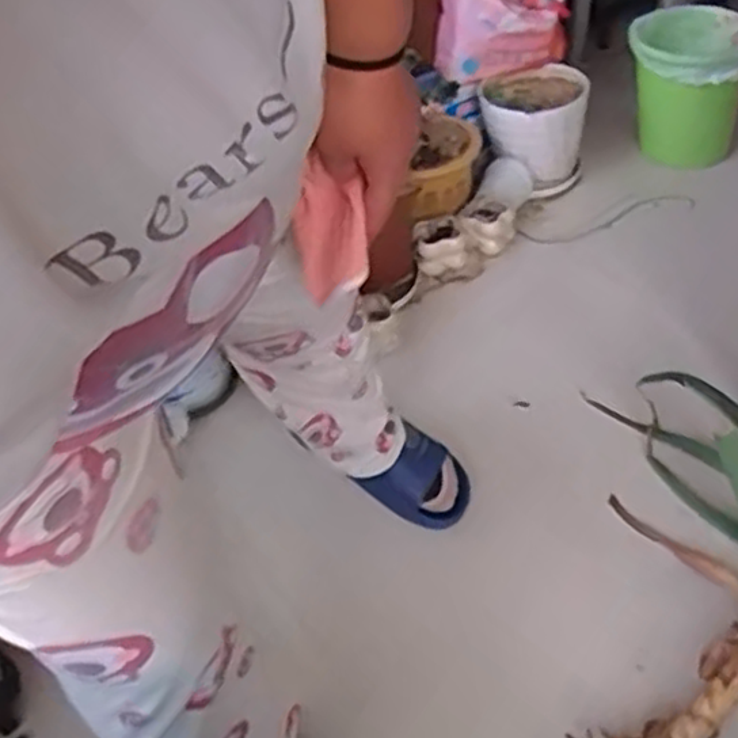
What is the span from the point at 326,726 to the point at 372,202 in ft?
2.396

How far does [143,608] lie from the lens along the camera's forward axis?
67.3 cm

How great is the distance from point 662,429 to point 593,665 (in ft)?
1.216

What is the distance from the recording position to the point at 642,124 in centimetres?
188.1

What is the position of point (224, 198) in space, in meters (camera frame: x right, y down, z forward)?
(-0.051, -0.062, 0.323)

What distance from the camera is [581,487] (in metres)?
1.271

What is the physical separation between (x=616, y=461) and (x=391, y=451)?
347mm

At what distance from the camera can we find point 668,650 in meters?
1.069

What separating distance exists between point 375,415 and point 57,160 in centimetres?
93.1

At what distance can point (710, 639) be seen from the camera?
3.479 feet

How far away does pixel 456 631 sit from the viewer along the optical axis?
117.8cm

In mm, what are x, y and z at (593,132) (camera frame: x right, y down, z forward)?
(535, -565, 2002)

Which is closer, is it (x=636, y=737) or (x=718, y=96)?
(x=636, y=737)

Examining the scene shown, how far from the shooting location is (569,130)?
172.1cm

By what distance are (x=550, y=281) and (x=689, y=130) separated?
0.543m

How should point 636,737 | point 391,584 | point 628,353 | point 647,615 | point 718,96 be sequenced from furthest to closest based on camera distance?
point 718,96 > point 628,353 > point 391,584 > point 647,615 > point 636,737

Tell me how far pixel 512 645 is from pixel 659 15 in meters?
1.266

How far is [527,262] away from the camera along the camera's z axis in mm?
1665

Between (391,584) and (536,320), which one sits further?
(536,320)

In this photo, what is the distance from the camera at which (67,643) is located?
648 millimetres

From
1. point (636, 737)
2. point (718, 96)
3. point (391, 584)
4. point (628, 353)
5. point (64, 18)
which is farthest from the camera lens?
point (718, 96)

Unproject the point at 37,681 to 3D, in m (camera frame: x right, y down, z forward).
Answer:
(-0.413, 0.391, 1.227)

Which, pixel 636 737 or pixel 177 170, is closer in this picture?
pixel 177 170
